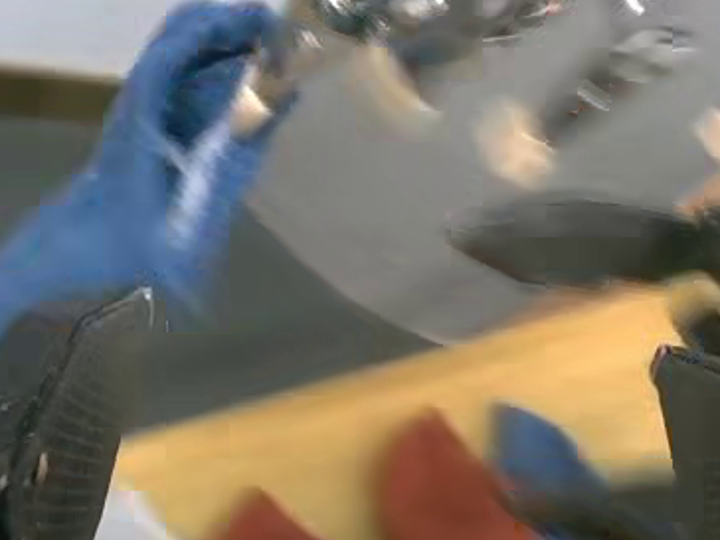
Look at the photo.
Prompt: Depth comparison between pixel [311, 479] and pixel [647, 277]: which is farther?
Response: Pixel [311, 479] lies farther out.

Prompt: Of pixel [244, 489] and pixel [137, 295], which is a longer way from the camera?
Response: Looks like pixel [244, 489].

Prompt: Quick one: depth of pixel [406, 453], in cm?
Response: That's 37.9 centimeters.

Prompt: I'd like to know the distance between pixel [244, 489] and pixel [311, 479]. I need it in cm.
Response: They're about 3.3 centimeters apart.

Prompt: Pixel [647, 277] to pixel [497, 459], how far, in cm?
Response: Roughly 21.8 centimeters.

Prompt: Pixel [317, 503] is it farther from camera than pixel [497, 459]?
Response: no

